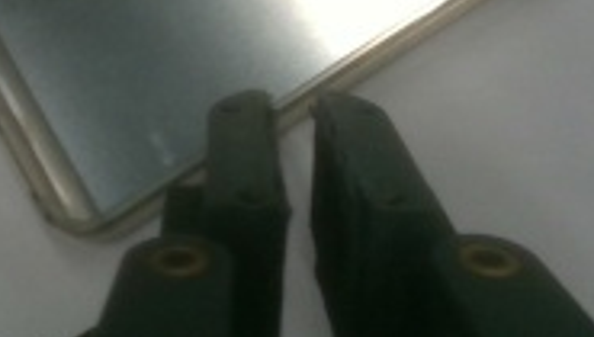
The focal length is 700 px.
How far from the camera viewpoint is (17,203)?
0.412ft

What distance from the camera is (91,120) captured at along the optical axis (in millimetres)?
128

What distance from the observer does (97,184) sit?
12.2 centimetres

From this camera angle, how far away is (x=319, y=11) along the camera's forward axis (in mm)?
130

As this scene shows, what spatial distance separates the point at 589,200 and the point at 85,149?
0.089m

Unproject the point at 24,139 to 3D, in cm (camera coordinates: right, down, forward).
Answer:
(-5.2, -0.5, 12.7)

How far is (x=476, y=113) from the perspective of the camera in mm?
126

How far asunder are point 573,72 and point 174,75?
0.071m

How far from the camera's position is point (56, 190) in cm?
12.6

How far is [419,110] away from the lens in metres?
0.126

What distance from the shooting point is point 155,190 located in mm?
114

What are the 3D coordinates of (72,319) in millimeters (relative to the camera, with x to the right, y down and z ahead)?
(-39, 26, 119)

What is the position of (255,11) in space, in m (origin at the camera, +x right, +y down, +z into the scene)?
(-0.008, -0.030, 0.130)

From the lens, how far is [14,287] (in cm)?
12.3

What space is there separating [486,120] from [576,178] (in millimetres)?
17

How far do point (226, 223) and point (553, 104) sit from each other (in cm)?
7.6
